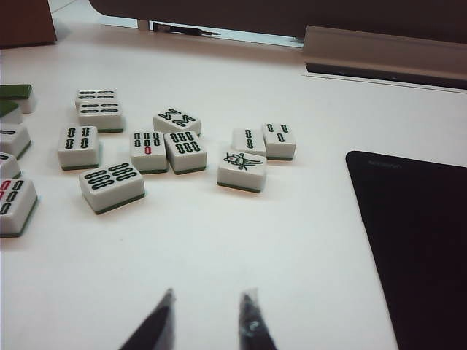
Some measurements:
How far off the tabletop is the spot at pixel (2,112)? About 2.0 cm
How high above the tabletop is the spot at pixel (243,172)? About 2.0 cm
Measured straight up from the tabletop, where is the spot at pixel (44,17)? About 4.6 cm
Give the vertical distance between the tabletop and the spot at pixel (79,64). About 0.0 cm
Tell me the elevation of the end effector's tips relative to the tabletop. About 11.5 cm
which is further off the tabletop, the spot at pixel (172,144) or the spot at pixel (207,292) The spot at pixel (172,144)
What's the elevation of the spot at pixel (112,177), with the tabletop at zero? About 2.3 cm
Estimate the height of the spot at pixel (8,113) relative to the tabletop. About 1.6 cm
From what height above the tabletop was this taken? About 20.4 cm
